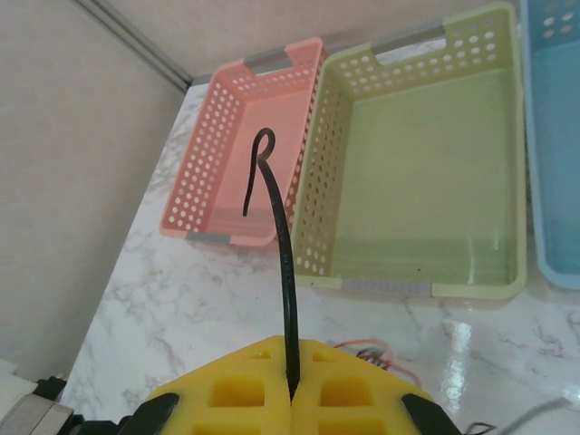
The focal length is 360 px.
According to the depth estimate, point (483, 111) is 39.9 cm from the camera.
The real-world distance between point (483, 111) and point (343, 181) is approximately 17.8 cm.
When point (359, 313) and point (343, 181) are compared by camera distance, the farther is point (343, 181).
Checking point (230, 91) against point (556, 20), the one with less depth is point (556, 20).
